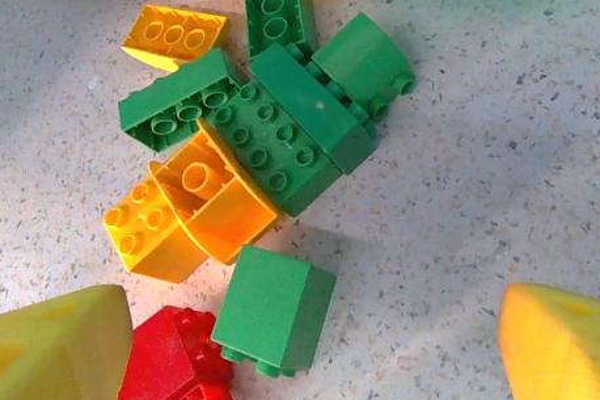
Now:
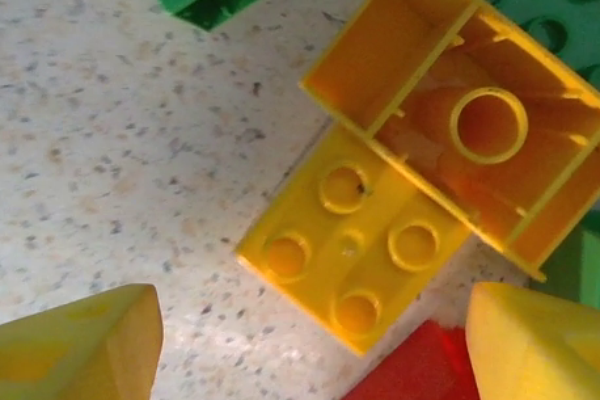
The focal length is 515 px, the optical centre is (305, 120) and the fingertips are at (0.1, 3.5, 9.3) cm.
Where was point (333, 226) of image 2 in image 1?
[131, 208]
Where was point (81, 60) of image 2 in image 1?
[109, 160]
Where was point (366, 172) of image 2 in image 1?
[148, 189]
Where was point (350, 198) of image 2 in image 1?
[139, 197]
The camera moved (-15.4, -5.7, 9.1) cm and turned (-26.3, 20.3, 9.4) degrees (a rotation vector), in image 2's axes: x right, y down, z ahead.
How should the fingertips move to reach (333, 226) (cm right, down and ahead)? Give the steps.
Match in image 1: (131, 208)
Lens distortion: small
Without the rotation = (131, 208) rotated by (26.3, -20.3, -9.4) degrees = (-118, 10)
Shift in x = -118 − 333 = -451 px
Pixels from centre = -118 − 305 = -423 px
Depth = (focal length × move right − pixels from centre × move ahead) ÷ shift = (515 × (-15.4) − (-423) × 9.1) ÷ (-451) = (-7931 − (-3849.3)) ÷ (-451) = -4081.7 ÷ (-451) = 9.1 cm
Right of the camera = (x − centre x) × depth ÷ focal length = (333 − 305) × 9.1 ÷ 515 = 0.5 cm
Down from the camera = (y − centre y) × depth ÷ focal length = (226 − 120) × 9.1 ÷ 515 = 1.9 cm
Offset = (right, down, depth) − fingertips = (0.5, 1.9, 9.1) − (0.1, 3.5, 9.3) = (0.4, -1.6, -0.2) cm
Between the fingers? maybe
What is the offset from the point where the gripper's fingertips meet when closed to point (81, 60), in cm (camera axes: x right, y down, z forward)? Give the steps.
Match in image 1: (109, 160)
Lens distortion: small
Without the rotation = (109, 160) rotated by (26.3, -20.3, -9.4) degrees = (-181, -47)
Shift in x = -181 − 81 = -262 px
Pixels from centre = -181 − 305 = -486 px
Depth = (focal length × move right − pixels from centre × move ahead) ÷ shift = (515 × (-15.4) − (-486) × 9.1) ÷ (-262) = (-7931 − (-4422.6)) ÷ (-262) = -3508.4 ÷ (-262) = 13.4 cm
Right of the camera = (x − centre x) × depth ÷ focal length = (81 − 305) × 13.4 ÷ 515 = -5.8 cm
Down from the camera = (y − centre y) × depth ÷ focal length = (60 − 120) × 13.4 ÷ 515 = -1.6 cm
Offset = (right, down, depth) − fingertips = (-5.8, -1.6, 13.4) − (0.1, 3.5, 9.3) = (-5.9, -5.1, 4.1) cm
Between the fingers? no
